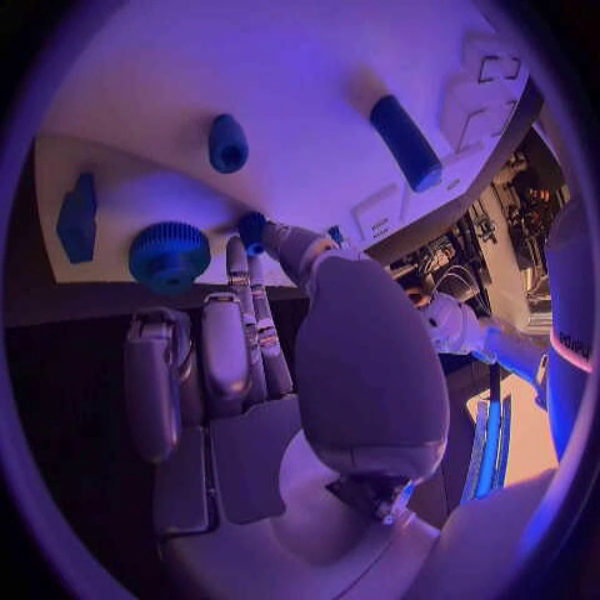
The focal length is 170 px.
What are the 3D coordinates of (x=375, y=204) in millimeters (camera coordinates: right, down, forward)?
(82, -78, 150)

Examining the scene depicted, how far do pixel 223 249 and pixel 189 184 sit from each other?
0.230ft

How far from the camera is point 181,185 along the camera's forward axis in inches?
2.65

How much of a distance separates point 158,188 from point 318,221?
135 millimetres

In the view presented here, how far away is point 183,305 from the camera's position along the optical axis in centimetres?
22.3

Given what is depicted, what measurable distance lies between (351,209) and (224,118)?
0.472 ft

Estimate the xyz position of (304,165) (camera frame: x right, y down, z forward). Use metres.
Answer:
(0.006, -0.061, 0.085)

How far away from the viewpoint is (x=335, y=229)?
0.587 feet

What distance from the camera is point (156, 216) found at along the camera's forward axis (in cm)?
7.6

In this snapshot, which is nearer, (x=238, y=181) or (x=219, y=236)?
(x=238, y=181)

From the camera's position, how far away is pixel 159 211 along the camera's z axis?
74mm

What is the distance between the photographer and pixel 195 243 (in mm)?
100

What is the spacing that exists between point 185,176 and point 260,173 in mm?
40

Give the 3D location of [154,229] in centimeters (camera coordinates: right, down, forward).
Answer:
(-8.6, -3.5, 7.9)

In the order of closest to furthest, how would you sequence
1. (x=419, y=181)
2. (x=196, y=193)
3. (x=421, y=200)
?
(x=419, y=181) → (x=196, y=193) → (x=421, y=200)

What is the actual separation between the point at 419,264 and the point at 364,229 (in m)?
1.44

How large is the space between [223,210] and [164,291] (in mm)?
70

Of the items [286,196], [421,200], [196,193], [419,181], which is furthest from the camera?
[421,200]

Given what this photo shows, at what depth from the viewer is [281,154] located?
0.07 metres

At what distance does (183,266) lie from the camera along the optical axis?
0.10 m

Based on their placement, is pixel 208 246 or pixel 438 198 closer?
pixel 208 246

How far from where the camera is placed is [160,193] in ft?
0.21

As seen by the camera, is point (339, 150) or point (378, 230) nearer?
point (339, 150)
